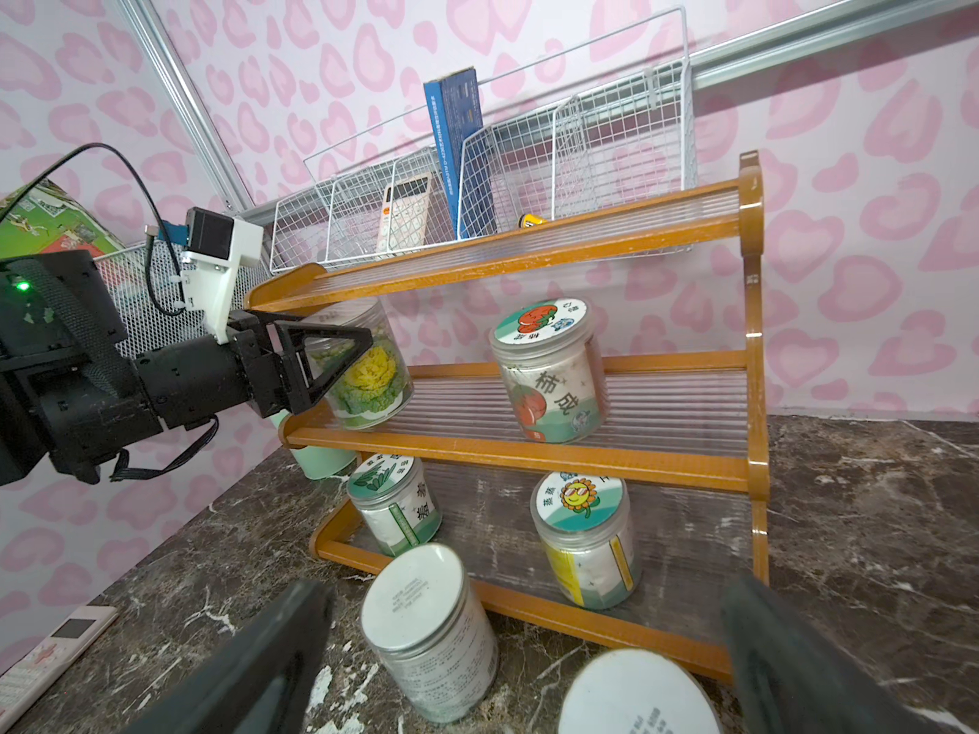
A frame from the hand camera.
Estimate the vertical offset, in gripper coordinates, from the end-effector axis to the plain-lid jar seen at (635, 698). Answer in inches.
down by 6.5 in

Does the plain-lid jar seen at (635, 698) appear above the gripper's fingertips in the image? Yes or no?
no

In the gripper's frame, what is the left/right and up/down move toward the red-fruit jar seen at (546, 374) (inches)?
right by 0.7 in, down by 2.1 in

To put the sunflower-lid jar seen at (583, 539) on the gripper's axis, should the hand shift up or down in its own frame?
down

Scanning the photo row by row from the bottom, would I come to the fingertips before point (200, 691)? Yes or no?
no

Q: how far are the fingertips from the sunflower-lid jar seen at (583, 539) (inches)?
around 9.7 in

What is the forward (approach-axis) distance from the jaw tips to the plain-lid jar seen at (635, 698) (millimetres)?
around 65 mm

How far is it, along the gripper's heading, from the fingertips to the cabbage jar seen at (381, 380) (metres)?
around 0.282 m

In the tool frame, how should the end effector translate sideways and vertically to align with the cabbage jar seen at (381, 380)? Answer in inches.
left by 5.3 in, down by 3.8 in

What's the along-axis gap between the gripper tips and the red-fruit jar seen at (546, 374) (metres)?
around 0.209 m

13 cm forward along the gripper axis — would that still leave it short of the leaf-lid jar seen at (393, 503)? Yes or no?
yes

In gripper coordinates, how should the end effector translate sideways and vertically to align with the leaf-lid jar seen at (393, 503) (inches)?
left by 5.5 in, down by 9.1 in

